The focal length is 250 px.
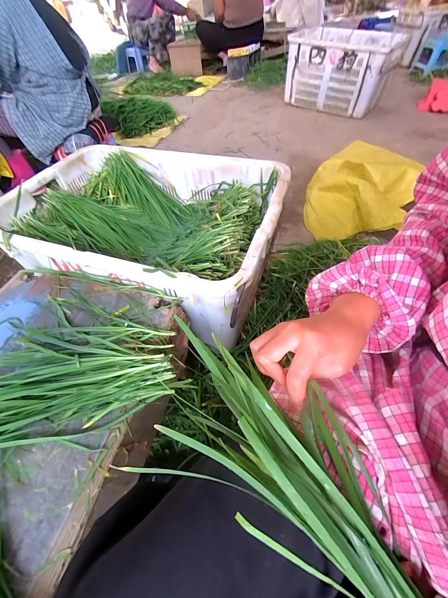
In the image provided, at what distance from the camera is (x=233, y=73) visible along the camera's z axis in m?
2.15

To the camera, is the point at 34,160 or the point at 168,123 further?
the point at 168,123

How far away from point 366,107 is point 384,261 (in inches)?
75.96

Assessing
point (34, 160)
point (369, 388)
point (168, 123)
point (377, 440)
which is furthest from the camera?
point (168, 123)

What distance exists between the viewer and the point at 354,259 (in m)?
0.28

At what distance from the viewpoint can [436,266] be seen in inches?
9.55

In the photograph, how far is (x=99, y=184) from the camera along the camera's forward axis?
0.78m

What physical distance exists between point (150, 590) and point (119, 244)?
2.306ft

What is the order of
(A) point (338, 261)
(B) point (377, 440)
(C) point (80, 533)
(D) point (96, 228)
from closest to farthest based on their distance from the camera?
(B) point (377, 440) → (C) point (80, 533) → (D) point (96, 228) → (A) point (338, 261)

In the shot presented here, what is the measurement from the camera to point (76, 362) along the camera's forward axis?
0.40 m

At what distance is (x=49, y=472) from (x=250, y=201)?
2.147 feet

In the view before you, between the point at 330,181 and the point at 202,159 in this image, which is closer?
the point at 202,159

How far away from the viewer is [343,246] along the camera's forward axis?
36.38 inches

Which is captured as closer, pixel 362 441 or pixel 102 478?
pixel 362 441

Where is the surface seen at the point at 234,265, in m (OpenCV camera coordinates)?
(0.025, -0.076, 0.580)

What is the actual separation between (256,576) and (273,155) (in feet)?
5.78

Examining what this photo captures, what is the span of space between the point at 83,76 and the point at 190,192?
875mm

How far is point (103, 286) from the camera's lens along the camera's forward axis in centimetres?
53.8

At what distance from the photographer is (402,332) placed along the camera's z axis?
0.728 ft

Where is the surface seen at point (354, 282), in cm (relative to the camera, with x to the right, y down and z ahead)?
(12.8, -1.6, 24.7)

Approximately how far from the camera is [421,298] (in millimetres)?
220

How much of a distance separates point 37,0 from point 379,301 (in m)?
1.54

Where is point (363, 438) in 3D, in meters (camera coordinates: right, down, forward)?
(0.109, 0.109, 0.197)
